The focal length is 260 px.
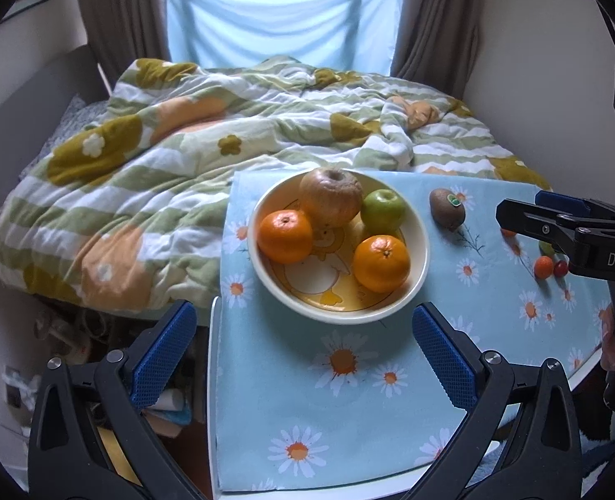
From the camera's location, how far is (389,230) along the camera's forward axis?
0.273 meters

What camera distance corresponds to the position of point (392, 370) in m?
0.223

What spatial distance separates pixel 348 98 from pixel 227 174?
590mm

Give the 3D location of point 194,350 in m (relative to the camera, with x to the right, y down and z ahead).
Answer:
(-0.343, 0.314, 0.686)

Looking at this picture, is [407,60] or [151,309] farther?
[407,60]

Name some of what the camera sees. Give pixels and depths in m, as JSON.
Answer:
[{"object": "cream bowl", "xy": [421, 262], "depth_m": 0.254}, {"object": "kiwi", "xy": [447, 208], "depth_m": 0.299}]

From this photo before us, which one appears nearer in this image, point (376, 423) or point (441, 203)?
point (376, 423)

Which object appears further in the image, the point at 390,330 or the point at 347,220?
the point at 347,220

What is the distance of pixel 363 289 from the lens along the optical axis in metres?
0.262

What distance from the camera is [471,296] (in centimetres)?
26.7

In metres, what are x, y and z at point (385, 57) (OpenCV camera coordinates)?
(0.478, -1.143, 1.167)

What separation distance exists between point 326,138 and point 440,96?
77.3cm

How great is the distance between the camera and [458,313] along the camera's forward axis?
0.255 meters

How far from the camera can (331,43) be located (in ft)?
3.538

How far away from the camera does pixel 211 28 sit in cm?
91.0

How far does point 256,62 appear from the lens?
1.129 metres

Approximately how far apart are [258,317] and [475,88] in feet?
5.023
